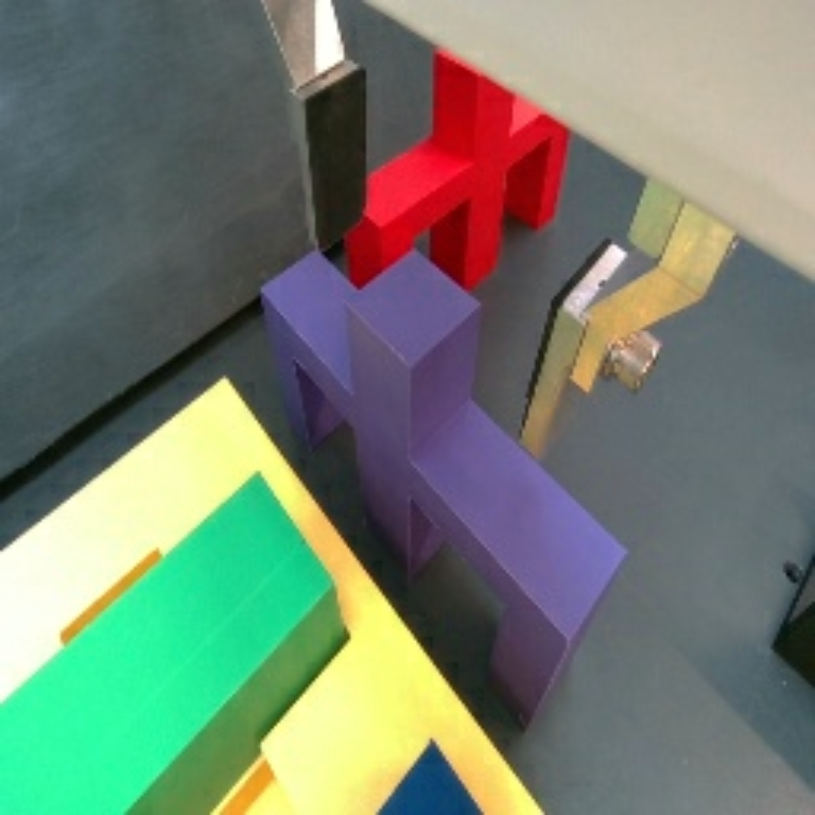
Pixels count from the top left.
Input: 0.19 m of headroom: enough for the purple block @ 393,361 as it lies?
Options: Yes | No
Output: Yes
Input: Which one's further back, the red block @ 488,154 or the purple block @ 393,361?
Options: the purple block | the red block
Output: the red block
